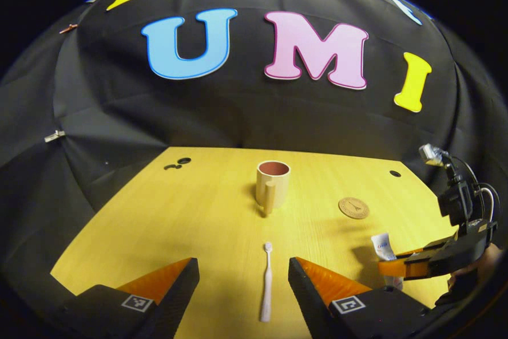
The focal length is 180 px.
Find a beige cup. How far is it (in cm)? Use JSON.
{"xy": [273, 186], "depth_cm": 35.5}
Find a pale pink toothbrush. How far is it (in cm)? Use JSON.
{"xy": [268, 284], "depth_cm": 24.7}
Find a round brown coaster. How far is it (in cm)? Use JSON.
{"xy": [353, 207], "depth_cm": 41.0}
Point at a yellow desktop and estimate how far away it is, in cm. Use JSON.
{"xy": [201, 216], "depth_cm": 40.0}
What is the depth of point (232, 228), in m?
0.370
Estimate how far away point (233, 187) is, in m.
0.507
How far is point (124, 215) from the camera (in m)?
0.380
